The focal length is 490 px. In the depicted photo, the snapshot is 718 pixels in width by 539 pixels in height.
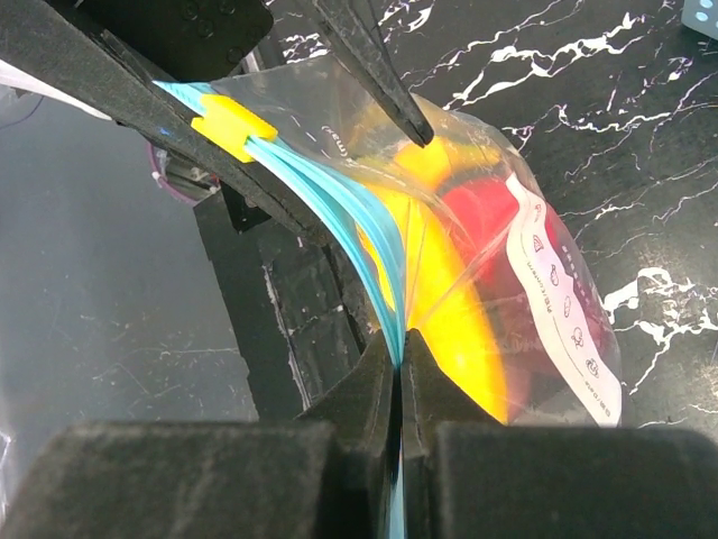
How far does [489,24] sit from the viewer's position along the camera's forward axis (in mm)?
404

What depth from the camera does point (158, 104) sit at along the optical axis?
126mm

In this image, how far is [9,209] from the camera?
67.6cm

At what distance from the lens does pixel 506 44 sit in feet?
1.296

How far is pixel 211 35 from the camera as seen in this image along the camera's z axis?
0.166 metres

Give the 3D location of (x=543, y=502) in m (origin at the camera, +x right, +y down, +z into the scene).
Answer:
(0.012, 0.015, 0.030)

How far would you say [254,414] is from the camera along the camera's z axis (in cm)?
46.4

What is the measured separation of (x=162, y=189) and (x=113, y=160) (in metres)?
0.091

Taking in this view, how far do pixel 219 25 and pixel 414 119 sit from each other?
3.11 inches

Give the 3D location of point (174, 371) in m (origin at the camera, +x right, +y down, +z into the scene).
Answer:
(-0.188, 0.104, 0.515)

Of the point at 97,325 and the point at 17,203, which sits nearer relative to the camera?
the point at 97,325

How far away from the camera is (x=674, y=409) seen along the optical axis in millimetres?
310

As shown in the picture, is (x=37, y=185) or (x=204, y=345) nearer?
(x=204, y=345)

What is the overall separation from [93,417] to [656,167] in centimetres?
60.6

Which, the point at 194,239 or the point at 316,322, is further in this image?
the point at 194,239

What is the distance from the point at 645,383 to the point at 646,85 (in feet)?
0.714

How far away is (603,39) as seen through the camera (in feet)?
1.180

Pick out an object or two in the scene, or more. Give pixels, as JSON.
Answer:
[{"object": "zip-top bag", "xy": [540, 253]}]
